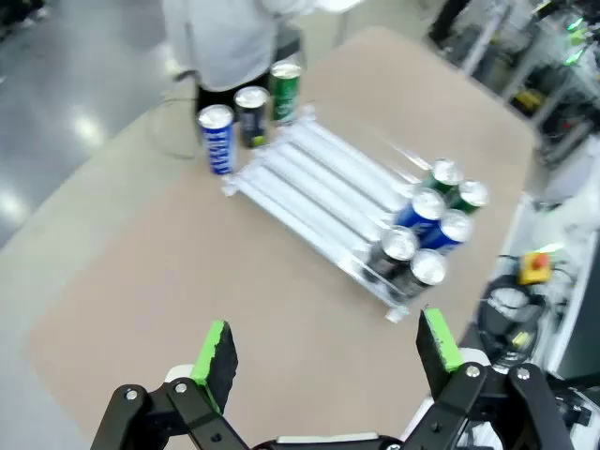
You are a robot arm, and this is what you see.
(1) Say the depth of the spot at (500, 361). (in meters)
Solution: 0.650 m
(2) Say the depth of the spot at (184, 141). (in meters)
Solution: 1.729 m
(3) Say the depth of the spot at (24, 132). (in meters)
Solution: 1.634 m
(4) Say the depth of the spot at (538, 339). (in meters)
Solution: 0.692 m
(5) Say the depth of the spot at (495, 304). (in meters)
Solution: 0.737 m
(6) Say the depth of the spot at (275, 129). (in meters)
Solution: 0.658 m
